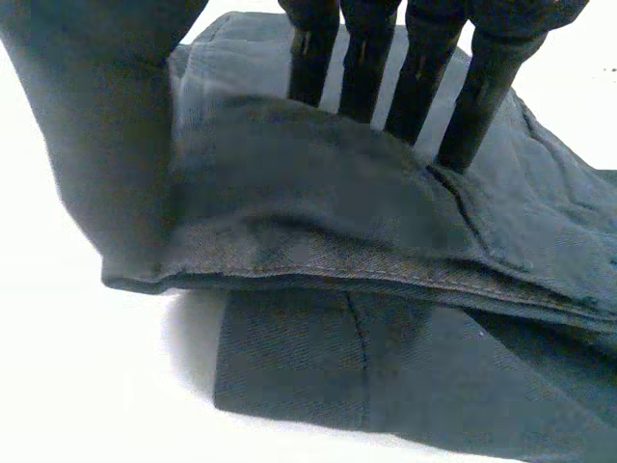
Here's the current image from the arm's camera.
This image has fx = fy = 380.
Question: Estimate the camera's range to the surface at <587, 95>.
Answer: ~19.7 in.

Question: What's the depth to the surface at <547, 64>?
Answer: ~20.1 in.

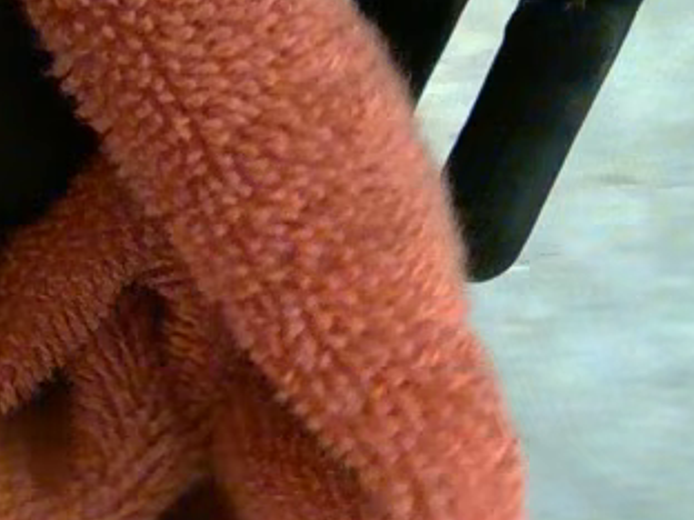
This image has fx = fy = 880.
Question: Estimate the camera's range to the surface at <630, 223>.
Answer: ~20.6 in.

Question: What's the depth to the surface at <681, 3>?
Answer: ~19.1 in.

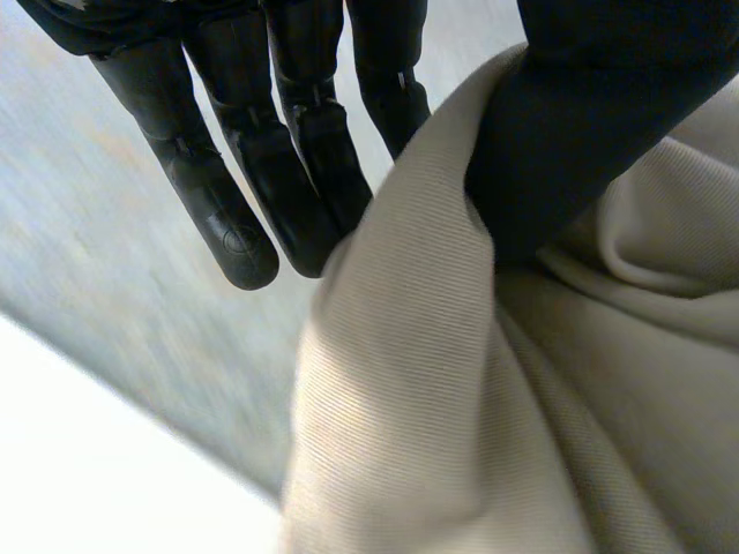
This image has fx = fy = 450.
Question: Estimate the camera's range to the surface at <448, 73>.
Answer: ~20.4 in.

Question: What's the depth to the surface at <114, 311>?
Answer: ~19.5 in.

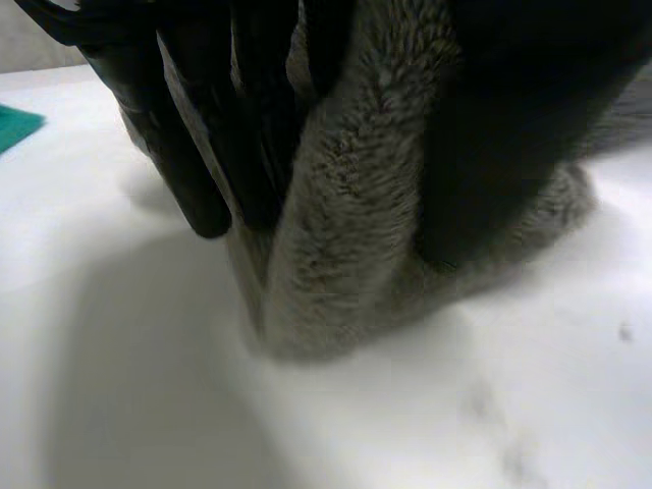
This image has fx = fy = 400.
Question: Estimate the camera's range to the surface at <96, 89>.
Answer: ~15.0 in.

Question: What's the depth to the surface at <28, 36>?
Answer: ~20.1 in.

